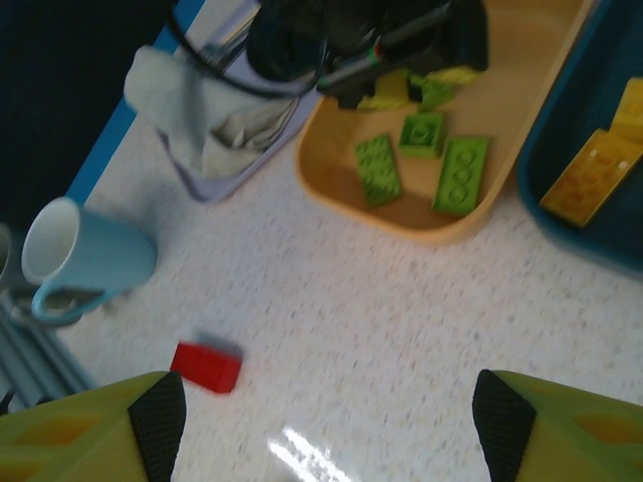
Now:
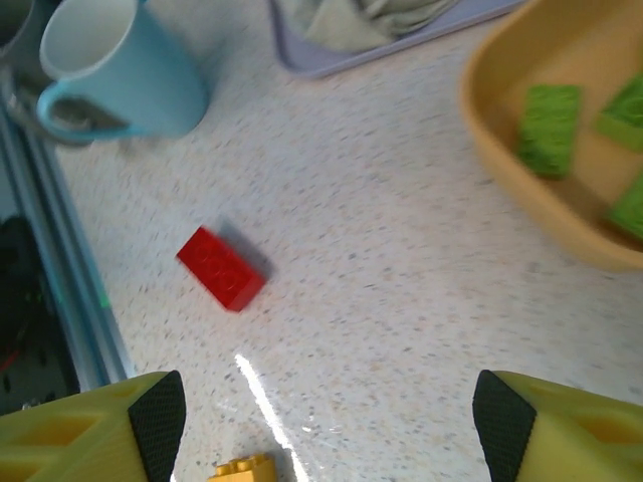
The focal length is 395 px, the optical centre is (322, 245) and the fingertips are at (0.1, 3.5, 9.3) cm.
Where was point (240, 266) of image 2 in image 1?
[219, 358]
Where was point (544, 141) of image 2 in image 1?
[377, 177]
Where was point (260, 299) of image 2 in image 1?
[243, 376]
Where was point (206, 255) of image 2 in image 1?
[190, 361]
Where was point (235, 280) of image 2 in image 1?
[217, 369]
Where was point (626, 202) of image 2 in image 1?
[443, 192]
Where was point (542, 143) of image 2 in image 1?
[377, 179]
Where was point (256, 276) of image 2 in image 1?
[233, 360]
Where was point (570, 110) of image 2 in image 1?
[384, 151]
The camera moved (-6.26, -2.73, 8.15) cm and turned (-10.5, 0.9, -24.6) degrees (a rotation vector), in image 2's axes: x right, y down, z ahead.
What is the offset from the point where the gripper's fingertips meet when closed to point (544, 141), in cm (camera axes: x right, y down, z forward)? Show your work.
Match in image 1: (377, 177)
Lens distortion: small
Without the rotation = (377, 177) rotated by (10.5, -0.9, 24.6) degrees = (413, 131)
Parallax in x = 413 − 544 = -131 px
Pixels from centre = 413 − 322 = 91 px
Depth = (focal length × move right − pixels from centre × move ahead) ÷ parallax = (395 × (-6.26) − 91 × 8.15) ÷ (-131) = (-2472.7 − 741.65) ÷ (-131) = -3214.35 ÷ (-131) = 24.5 cm
Right of the camera = (x − centre x) × depth ÷ focal length = (544 − 322) × 24.5 ÷ 395 = 13.8 cm
Down from the camera = (y − centre y) × depth ÷ focal length = (141 − 245) × 24.5 ÷ 395 = -6.5 cm
Offset = (right, down, depth) − fingertips = (13.8, -6.5, 24.5) − (0.1, 3.5, 9.3) = (13.7, -10.0, 15.2) cm
Is that point where the fingertips would close? no
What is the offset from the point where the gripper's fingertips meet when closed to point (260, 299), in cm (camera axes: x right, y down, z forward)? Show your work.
Match in image 1: (243, 376)
Lens distortion: small
Without the rotation = (243, 376) rotated by (10.5, -0.9, 24.6) degrees = (208, 258)
Parallax in x = 208 − 260 = -52 px
Pixels from centre = 208 − 322 = -114 px
Depth = (focal length × move right − pixels from centre × move ahead) ÷ parallax = (395 × (-6.26) − (-114) × 8.15) ÷ (-52) = (-2472.7 − (-929.1)) ÷ (-52) = -1543.6 ÷ (-52) = 29.7 cm
Right of the camera = (x − centre x) × depth ÷ focal length = (260 − 322) × 29.7 ÷ 395 = -4.7 cm
Down from the camera = (y − centre y) × depth ÷ focal length = (299 − 245) × 29.7 ÷ 395 = 4.1 cm
Offset = (right, down, depth) − fingertips = (-4.7, 4.1, 29.7) − (0.1, 3.5, 9.3) = (-4.8, 0.6, 20.4) cm
Is that point where the fingertips would close? no
